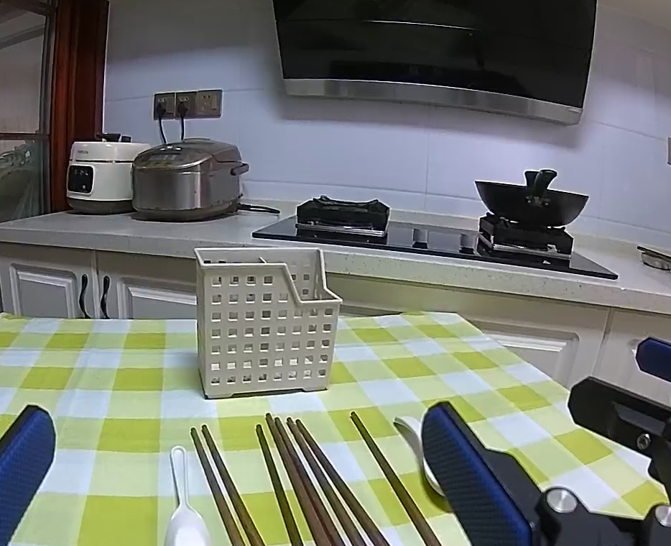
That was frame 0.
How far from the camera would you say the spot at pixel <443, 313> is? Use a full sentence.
The picture puts the spot at pixel <443, 313> at a depth of 82.2 cm.
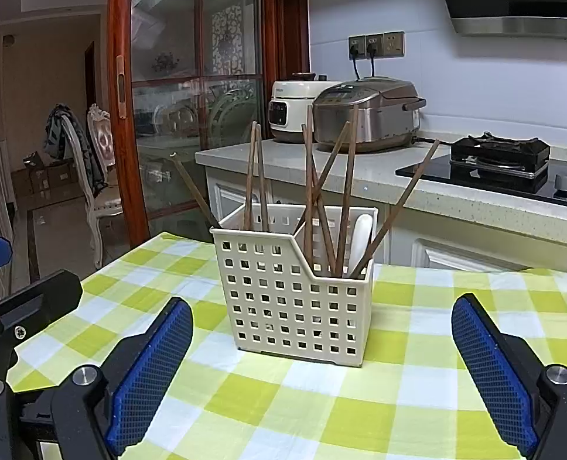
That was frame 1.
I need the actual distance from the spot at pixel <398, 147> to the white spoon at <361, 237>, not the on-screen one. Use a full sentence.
The 3D distance between the spot at pixel <398, 147> and the white spoon at <361, 237> comes to 79.8 cm.
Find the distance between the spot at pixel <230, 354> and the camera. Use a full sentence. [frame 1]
The camera's distance to the spot at pixel <230, 354> comes out to 39.0 cm.
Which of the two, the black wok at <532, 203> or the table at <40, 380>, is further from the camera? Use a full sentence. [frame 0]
Comparing how far the black wok at <532, 203> and the table at <40, 380> are from the camera, the farther is the black wok.
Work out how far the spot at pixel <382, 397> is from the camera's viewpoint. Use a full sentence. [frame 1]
The spot at pixel <382, 397> has a depth from the camera of 31.0 cm.
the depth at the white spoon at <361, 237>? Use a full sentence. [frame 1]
The white spoon at <361, 237> has a depth from the camera of 35.5 cm.
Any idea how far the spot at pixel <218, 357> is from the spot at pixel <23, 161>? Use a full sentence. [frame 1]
The Euclidean distance from the spot at pixel <218, 357> to the spot at pixel <23, 161> measures 538.8 cm.
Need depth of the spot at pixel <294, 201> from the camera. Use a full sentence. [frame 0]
Relative to the camera, the spot at pixel <294, 201> sits at a depth of 141.8 cm.
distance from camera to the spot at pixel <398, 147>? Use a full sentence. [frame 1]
The spot at pixel <398, 147> has a depth from the camera of 105.7 cm.
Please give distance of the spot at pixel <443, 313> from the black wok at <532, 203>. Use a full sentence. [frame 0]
The black wok at <532, 203> lies at a distance from the spot at pixel <443, 313> of about 35.1 cm.
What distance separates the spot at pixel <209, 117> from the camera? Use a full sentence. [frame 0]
The estimated depth of the spot at pixel <209, 117> from the camera is 139.5 cm.
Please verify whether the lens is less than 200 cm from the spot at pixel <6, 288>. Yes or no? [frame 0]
yes
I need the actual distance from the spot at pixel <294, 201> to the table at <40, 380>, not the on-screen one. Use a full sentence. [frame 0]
The estimated distance from the table at <40, 380> to the spot at pixel <294, 201> is 108.1 cm.
